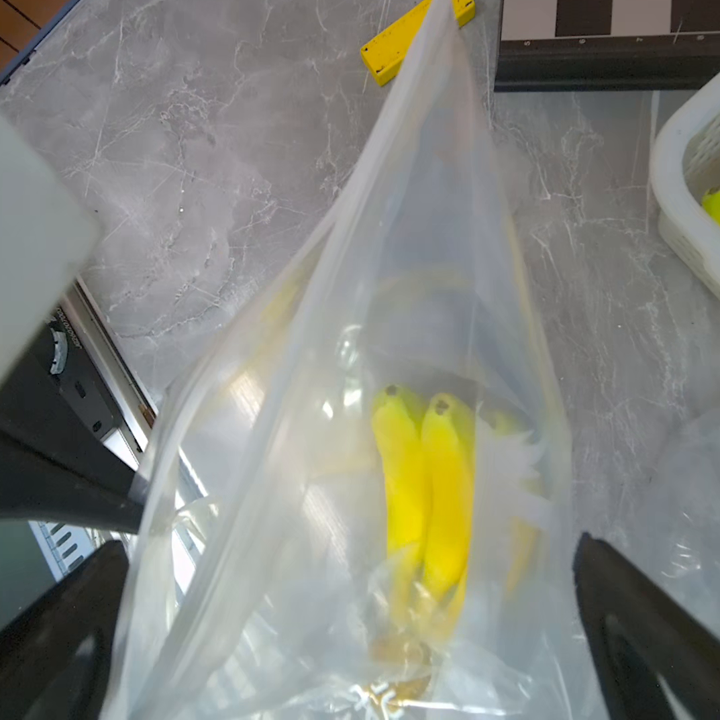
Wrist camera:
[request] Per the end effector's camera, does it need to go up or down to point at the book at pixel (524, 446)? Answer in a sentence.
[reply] I'd need a view that shows the book, and this one doesn't.
[request] By how much, and which way, is the yellow block at pixel (386, 58) off to the side of the gripper? I need it in centimeters. Answer in a sentence.
[reply] I need to move sideways to line up with the yellow block at pixel (386, 58), and the move is 2.3cm right.
